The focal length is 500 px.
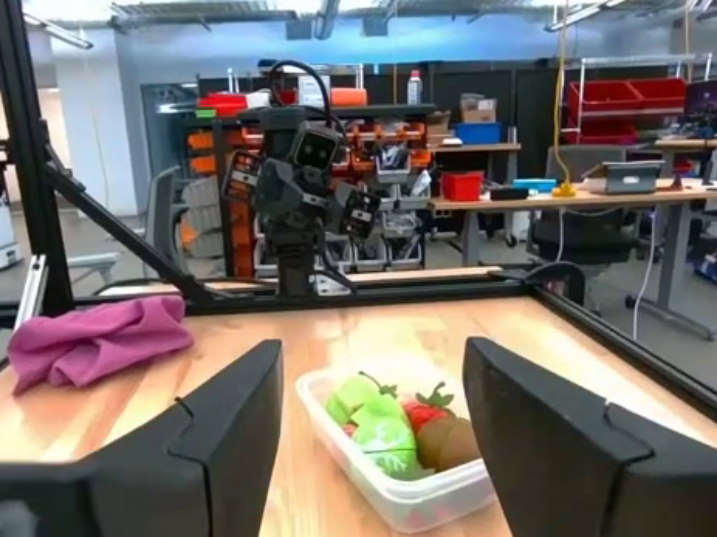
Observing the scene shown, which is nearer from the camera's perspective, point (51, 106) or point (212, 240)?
point (212, 240)

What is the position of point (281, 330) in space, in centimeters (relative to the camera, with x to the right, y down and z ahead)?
(-10.7, 8.5, 68.5)

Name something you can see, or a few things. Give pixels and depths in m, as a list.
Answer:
- tupperware (412, 505): 0.300 m

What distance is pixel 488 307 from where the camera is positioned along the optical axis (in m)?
0.761

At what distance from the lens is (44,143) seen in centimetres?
66.0

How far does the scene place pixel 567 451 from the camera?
2.72 inches

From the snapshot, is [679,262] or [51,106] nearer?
[679,262]

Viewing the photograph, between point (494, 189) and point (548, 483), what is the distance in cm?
253.7

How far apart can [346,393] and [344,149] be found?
328mm

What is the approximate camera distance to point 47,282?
69.7 centimetres

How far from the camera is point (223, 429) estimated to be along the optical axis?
0.065 metres

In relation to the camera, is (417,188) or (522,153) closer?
(417,188)

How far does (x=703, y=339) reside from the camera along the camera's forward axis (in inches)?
108.24

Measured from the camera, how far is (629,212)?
3140 millimetres

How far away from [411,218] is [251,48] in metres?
3.622

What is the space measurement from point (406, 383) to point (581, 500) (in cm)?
39.7

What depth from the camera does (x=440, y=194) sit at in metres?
2.543

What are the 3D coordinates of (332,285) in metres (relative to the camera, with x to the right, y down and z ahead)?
(-0.043, 0.027, 0.801)
